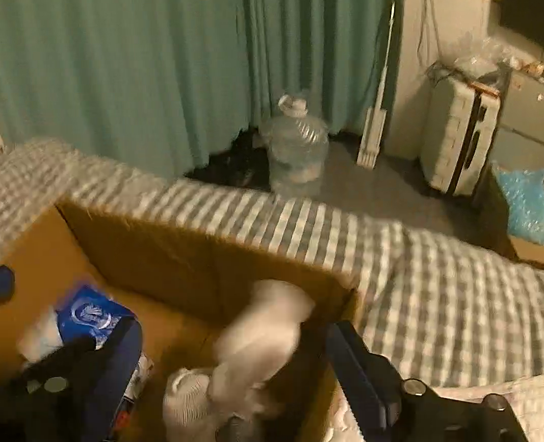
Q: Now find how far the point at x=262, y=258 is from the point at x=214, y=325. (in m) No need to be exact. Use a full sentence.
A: Measured in 3D, the distance from the point at x=214, y=325 to the point at x=262, y=258 is 0.10 metres.
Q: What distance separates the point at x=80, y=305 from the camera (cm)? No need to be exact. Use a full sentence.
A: From the lens, the point at x=80, y=305 is about 17 centimetres away.
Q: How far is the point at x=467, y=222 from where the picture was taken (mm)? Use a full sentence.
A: Relative to the camera, the point at x=467, y=222 sits at a depth of 1374 millimetres.
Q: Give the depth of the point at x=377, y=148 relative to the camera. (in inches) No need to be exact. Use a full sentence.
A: Measured from the camera, the point at x=377, y=148 is 67 inches away.
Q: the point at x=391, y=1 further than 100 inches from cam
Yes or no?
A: no
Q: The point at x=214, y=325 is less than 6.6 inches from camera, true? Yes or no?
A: no
